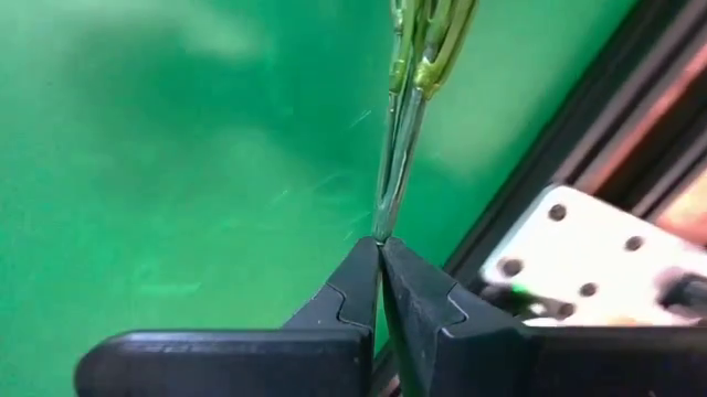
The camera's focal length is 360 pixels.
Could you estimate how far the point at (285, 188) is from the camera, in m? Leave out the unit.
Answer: 0.142
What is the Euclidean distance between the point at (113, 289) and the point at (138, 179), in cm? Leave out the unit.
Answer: 5.7
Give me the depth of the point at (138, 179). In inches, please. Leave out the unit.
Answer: 5.1
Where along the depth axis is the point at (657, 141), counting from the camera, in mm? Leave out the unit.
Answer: 153
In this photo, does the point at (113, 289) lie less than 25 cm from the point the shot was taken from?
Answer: Yep
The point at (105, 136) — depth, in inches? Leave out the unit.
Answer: 4.7
